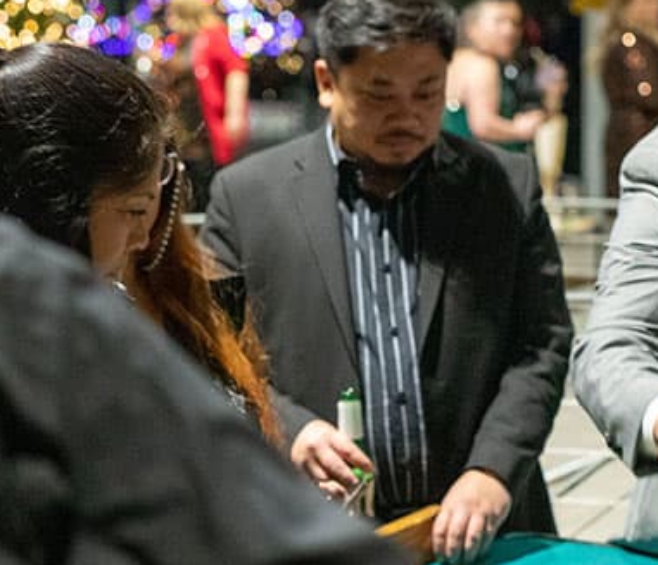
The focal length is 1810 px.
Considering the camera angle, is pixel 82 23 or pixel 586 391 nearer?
pixel 586 391

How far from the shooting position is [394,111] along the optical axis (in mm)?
3428

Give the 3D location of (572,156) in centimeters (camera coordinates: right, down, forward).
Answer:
(215, -111, 1606)

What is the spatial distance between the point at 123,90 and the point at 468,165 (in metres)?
1.46

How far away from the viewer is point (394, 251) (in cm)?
351

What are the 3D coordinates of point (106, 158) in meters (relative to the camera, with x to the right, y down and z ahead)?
(-0.26, -0.15, 2.15)

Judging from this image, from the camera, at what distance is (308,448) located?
9.80 feet

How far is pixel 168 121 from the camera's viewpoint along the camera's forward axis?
242 centimetres

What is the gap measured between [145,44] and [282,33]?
7.26 feet

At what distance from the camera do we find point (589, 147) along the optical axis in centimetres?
1380

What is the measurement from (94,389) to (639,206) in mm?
2242

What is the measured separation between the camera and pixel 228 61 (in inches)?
383

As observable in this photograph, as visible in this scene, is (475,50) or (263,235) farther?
(475,50)

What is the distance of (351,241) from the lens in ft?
11.6

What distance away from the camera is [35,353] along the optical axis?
0.81 meters

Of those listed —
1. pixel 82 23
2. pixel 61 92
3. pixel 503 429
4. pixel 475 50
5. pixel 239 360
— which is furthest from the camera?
pixel 82 23

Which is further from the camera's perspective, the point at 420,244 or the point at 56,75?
the point at 420,244

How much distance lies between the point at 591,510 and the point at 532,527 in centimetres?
231

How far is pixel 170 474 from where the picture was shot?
831 millimetres

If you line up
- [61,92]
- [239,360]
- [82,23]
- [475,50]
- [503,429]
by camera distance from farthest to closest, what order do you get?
[82,23]
[475,50]
[503,429]
[239,360]
[61,92]

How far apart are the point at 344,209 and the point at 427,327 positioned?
30 cm

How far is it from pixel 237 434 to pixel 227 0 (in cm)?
1429

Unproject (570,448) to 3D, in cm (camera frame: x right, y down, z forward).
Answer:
(90, 62, 671)
